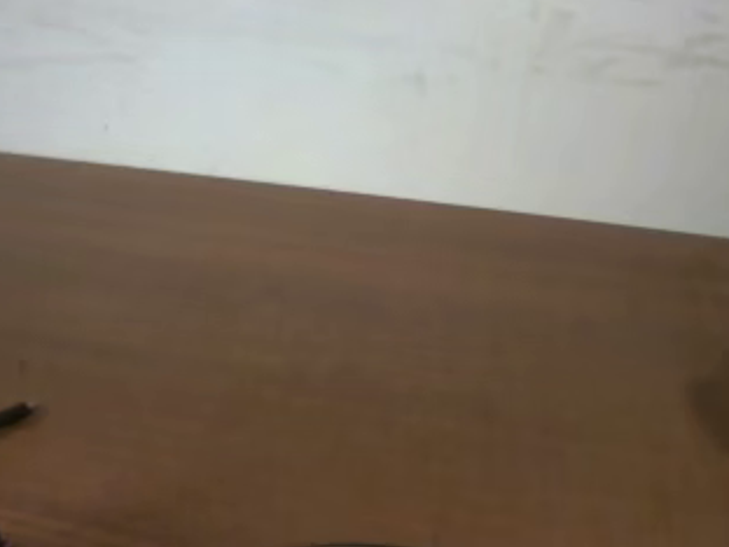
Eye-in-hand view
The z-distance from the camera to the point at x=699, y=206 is 0.58 meters.
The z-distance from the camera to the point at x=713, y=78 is 0.53 meters.
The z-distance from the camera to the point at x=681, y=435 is 0.38 meters.
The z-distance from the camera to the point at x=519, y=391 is 0.41 meters.
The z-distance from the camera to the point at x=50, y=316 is 0.46 meters.
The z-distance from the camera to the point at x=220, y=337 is 0.44 meters.
